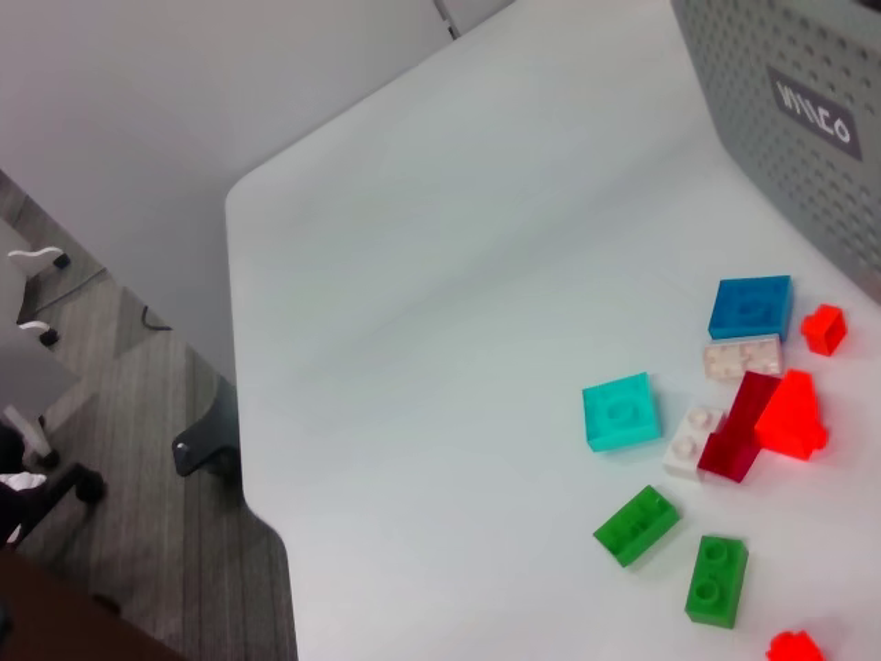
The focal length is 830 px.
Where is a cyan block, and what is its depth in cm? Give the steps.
Position in the image: (621, 412)
Edge pixels: (586, 422), (655, 405)
Apparent span = sqrt((655 - 586)^2 + (422 - 405)^2) = 71 px
Real span ≈ 3.2 cm
Distance from the camera = focal length * real span / apparent span = 830 * 3.2 / 71 = 37.4 cm
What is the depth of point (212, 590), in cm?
145.4
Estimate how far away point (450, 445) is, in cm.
42.8
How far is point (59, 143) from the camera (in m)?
0.667
